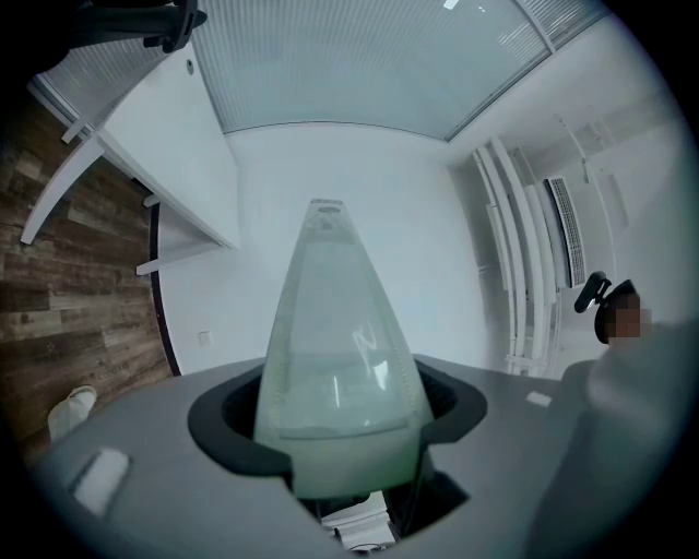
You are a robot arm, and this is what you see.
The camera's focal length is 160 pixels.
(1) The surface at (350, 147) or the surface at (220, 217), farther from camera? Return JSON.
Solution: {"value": "surface at (350, 147)"}
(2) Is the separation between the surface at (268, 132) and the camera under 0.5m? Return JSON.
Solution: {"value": false}
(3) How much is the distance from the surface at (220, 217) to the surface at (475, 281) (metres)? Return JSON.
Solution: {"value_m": 1.981}
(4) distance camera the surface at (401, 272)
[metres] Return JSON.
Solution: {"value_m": 1.142}
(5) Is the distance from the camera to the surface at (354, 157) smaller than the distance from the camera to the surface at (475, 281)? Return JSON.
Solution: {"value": true}
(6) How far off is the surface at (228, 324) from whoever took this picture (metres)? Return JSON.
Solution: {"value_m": 0.835}
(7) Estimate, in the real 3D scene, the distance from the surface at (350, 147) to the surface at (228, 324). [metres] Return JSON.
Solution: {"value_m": 1.427}
